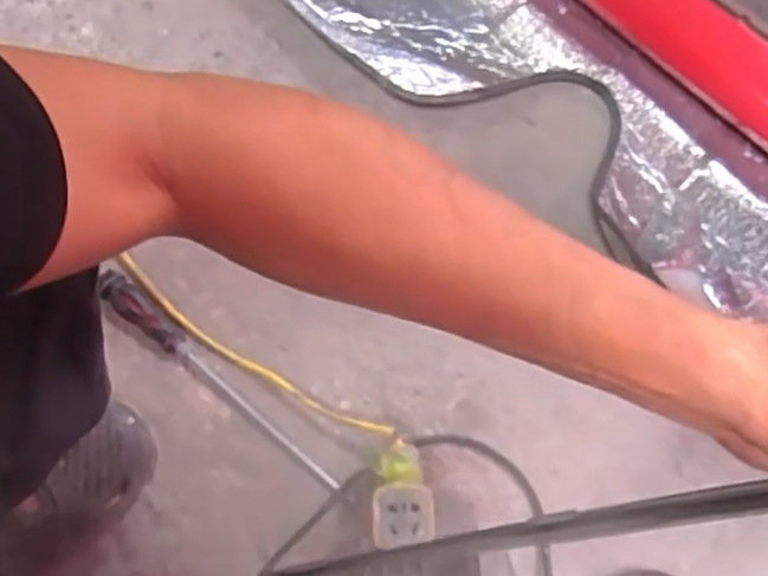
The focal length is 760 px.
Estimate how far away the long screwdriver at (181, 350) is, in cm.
67.0
